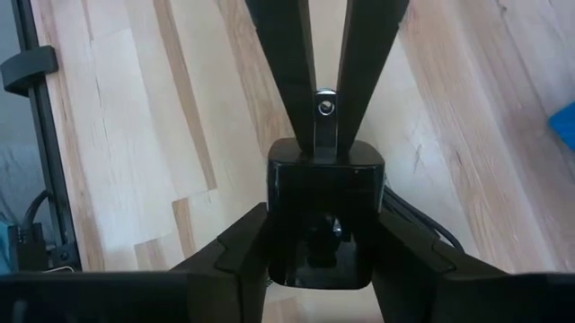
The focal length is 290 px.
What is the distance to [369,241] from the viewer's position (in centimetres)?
8.2

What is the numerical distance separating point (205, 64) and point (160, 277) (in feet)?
0.826

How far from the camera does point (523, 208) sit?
0.207 metres

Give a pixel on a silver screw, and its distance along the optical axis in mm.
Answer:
(325, 108), 79 mm

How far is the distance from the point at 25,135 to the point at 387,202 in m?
0.343

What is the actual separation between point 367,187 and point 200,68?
0.737 ft

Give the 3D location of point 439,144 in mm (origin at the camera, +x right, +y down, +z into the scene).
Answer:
(115, -15, 220)

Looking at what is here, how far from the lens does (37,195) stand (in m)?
0.274

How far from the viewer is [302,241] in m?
0.082

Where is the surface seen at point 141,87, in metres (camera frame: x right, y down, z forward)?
(-0.135, -0.070, 0.265)

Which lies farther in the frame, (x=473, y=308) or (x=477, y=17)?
(x=477, y=17)

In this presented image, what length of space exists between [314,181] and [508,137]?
0.208 metres

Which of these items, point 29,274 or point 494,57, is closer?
point 29,274

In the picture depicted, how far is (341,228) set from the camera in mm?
81

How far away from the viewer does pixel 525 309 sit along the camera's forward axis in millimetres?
40

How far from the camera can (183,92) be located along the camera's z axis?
25.8 cm

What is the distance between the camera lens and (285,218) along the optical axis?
3.20 inches

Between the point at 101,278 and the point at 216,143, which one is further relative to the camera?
the point at 216,143
